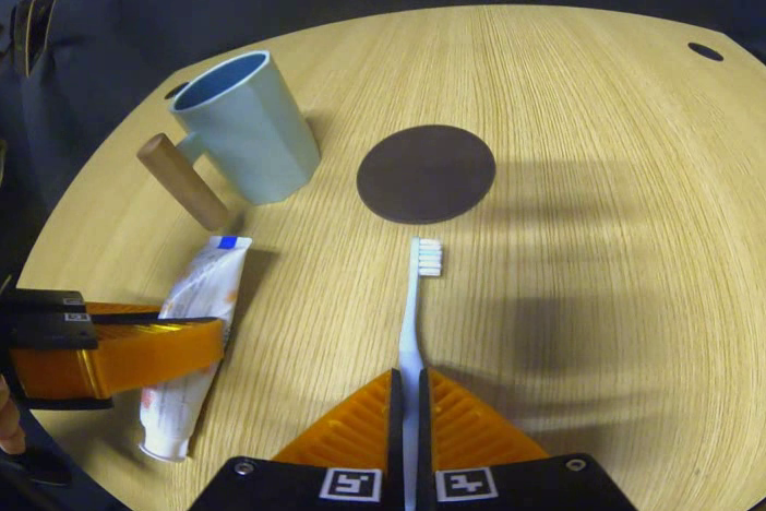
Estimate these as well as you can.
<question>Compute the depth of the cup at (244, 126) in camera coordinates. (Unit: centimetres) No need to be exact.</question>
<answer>Roughly 18 centimetres.</answer>
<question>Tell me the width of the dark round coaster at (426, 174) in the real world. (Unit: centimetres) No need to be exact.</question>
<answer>Roughly 9 centimetres.</answer>
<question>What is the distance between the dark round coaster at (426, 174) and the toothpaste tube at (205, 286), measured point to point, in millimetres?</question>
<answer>Roughly 156 millimetres.</answer>
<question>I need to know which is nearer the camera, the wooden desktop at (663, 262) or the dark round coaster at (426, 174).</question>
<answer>The wooden desktop.</answer>
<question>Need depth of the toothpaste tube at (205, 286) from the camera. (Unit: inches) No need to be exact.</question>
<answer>Roughly 6 inches.</answer>
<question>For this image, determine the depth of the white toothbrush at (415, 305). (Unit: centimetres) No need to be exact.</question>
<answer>Roughly 17 centimetres.</answer>
